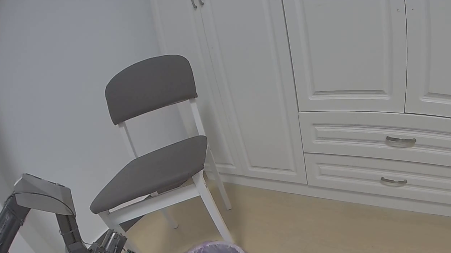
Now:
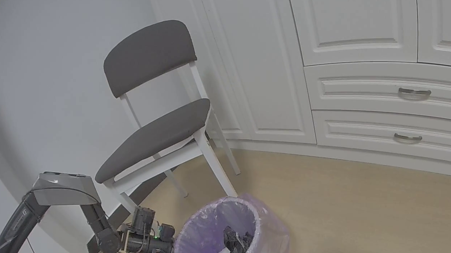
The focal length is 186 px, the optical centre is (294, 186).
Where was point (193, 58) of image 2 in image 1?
[194, 95]
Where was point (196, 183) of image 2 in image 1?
[187, 214]
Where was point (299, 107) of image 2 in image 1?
[292, 149]
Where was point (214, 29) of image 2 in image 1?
[215, 67]
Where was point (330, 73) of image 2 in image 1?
[323, 119]
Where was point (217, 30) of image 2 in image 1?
[218, 68]
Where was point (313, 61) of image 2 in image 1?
[307, 108]
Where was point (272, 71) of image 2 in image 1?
[268, 113]
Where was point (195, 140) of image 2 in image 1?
[193, 182]
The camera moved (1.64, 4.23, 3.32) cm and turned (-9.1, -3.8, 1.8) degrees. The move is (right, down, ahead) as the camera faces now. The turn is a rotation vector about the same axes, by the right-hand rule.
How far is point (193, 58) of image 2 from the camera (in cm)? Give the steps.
In image 1: (194, 95)
Lens distortion: too large to triangulate
Depth by eye ≈ 58.9 cm
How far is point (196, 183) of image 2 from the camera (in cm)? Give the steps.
In image 1: (187, 214)
Lens distortion: too large to triangulate
Depth by eye ≈ 101.8 cm
